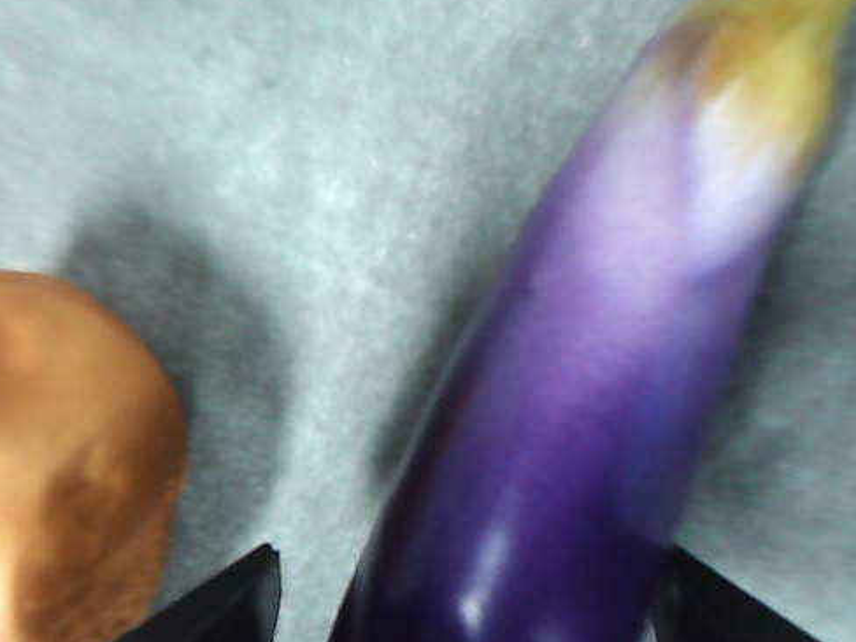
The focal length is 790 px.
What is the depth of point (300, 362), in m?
0.137
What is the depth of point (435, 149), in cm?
12.3
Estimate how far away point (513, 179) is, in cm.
12.1
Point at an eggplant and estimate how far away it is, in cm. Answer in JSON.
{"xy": [572, 469], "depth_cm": 9.0}
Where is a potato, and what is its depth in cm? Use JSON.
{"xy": [20, 488], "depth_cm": 10.5}
